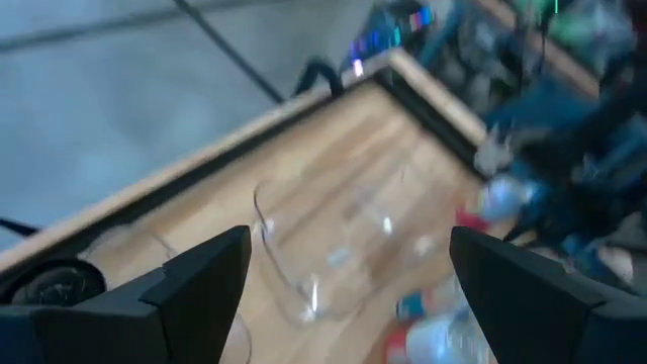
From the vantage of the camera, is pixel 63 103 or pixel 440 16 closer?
pixel 63 103

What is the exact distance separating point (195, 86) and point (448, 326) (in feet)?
5.308

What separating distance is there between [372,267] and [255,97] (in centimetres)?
145.5

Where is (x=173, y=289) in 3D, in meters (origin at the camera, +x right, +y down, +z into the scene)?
(-0.029, 0.020, 0.063)

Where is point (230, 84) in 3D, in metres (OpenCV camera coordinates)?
(-0.498, -0.528, 1.720)

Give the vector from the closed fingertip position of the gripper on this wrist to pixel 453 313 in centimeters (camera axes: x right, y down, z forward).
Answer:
(13.7, 13.0, 26.6)

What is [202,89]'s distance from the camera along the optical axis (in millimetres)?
1631

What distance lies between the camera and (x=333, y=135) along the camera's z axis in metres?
0.601

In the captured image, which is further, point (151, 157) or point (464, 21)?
point (464, 21)

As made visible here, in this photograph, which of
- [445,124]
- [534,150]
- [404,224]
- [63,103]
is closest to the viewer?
[404,224]

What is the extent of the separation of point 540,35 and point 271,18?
1555 mm

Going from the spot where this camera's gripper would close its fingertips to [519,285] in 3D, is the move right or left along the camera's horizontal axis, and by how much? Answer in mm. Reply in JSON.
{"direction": "right", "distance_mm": 35}

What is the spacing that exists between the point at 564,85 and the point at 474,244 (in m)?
1.876

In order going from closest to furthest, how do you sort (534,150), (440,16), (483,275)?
(483,275) → (534,150) → (440,16)

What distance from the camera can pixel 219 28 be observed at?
75.04 inches

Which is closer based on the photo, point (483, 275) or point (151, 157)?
point (483, 275)

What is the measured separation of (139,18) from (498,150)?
1.851m

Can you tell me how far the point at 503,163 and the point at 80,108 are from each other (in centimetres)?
155.5

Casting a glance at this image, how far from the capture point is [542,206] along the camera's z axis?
41.0cm

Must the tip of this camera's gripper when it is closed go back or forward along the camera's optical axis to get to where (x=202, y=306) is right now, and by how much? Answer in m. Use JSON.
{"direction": "back", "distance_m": 0.037}

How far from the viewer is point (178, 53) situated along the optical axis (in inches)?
66.30

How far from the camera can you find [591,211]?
0.378 meters

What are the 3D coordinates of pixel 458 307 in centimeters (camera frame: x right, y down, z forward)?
(15.2, 14.1, 37.4)

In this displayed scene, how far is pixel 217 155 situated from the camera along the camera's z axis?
1.546ft

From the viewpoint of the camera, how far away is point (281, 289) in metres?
0.422

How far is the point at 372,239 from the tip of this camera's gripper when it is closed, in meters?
0.417

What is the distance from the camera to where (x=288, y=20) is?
2.226 metres
